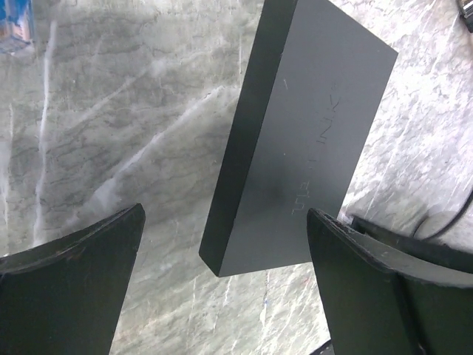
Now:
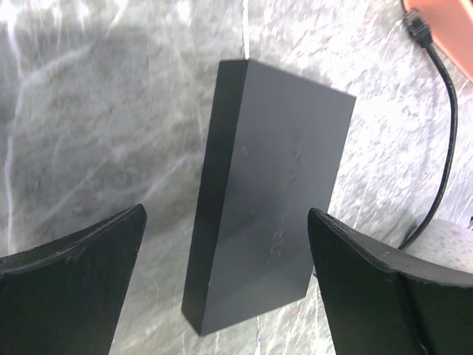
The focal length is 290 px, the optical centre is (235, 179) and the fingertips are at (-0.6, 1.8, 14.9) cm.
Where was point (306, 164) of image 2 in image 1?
[341, 115]
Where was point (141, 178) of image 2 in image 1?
[176, 100]
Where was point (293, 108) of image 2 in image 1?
[337, 49]
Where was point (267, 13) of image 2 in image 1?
out of view
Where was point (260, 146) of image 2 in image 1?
[300, 83]
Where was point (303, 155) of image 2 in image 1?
[339, 104]
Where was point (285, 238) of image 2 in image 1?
[311, 190]
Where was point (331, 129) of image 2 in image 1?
[369, 82]
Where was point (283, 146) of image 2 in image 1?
[322, 88]
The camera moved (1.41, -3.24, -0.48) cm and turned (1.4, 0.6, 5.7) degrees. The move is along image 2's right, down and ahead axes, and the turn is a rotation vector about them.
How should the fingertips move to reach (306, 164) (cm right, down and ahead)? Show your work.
Same point in image 1: (341, 115)
Lens distortion: small
Without the rotation = (341, 115) rotated by (-1.4, -0.6, -5.7) degrees = (331, 113)
Disparity in y = 113 - 164 = -51 px
Pixels from centre = 113 - 179 = -66 px
Depth = (focal length × move down - pixels from centre × move ahead) / disparity = (290 × (-3.24) - (-66) × (-0.48)) / (-51) = (-939.6 - 31.68) / (-51) = -971.28 / (-51) = 19.0 cm
Right of the camera = (x - centre x) × depth / focal length = (306 - 235) × 19.0 / 290 = 4.7 cm
Down from the camera = (y - centre y) × depth / focal length = (164 - 179) × 19.0 / 290 = -1.0 cm
From the fingertips = (right, down, depth) - fingertips = (4.7, -1.0, 19.0) - (-0.6, 1.8, 14.9) = (5.3, -2.8, 4.1) cm
Between the fingers? no
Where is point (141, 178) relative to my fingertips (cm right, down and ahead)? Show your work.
Same point in image 1: (176, 100)
Lens distortion: small
Without the rotation = (176, 100) rotated by (-1.4, -0.6, -5.7) degrees = (166, 114)
Disparity in y = 114 - 178 = -64 px
Pixels from centre = 114 - 179 = -65 px
Depth = (focal length × move down - pixels from centre × move ahead) / disparity = (290 × (-3.24) - (-65) × (-0.48)) / (-64) = (-939.6 - 31.2) / (-64) = -970.8 / (-64) = 15.2 cm
Right of the camera = (x - centre x) × depth / focal length = (141 - 235) × 15.2 / 290 = -4.9 cm
Down from the camera = (y - centre y) × depth / focal length = (178 - 179) × 15.2 / 290 = -0.1 cm
From the fingertips = (right, down, depth) - fingertips = (-4.9, -0.1, 15.2) - (-0.6, 1.8, 14.9) = (-4.3, -1.9, 0.3) cm
Between the fingers? no
